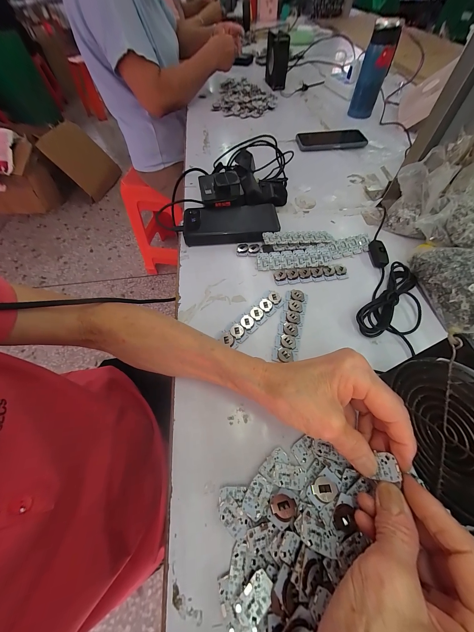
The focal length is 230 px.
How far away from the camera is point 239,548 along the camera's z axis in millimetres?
181

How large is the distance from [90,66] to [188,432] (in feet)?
3.465

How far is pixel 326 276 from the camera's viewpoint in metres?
0.329

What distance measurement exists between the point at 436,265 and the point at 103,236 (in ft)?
6.300

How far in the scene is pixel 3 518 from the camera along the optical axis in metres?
0.162

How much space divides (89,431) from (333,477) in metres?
0.257

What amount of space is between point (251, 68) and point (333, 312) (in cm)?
130.8

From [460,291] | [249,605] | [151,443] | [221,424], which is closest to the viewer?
[249,605]

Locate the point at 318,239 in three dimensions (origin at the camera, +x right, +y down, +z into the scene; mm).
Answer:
(126, -119, 352)

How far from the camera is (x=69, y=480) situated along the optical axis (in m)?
0.213

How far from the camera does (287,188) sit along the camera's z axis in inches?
18.12

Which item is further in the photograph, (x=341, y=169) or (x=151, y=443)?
(x=341, y=169)

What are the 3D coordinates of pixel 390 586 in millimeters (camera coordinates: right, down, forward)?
(78, 137, 114)

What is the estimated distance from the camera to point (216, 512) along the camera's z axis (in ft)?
0.645

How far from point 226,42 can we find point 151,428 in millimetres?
1140

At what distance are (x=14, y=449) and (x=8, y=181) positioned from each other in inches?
87.50

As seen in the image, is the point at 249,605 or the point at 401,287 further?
the point at 401,287

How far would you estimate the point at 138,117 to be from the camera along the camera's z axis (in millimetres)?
758

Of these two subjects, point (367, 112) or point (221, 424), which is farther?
point (367, 112)

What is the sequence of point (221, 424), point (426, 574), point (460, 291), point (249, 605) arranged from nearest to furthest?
1. point (426, 574)
2. point (249, 605)
3. point (221, 424)
4. point (460, 291)

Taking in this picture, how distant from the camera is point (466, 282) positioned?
272mm

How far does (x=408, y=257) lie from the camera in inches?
12.83

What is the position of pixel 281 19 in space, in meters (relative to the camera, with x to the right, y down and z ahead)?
(0.335, -2.214, 1.689)
